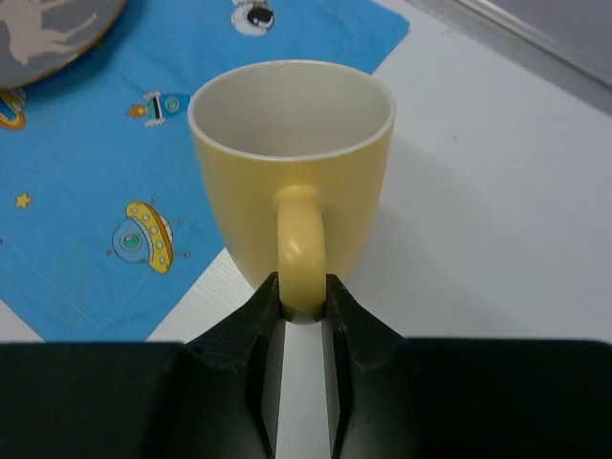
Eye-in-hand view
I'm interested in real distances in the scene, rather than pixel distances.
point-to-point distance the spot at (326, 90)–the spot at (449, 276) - 0.16 metres
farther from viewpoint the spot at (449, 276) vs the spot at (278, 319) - the spot at (449, 276)
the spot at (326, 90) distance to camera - 0.17 metres
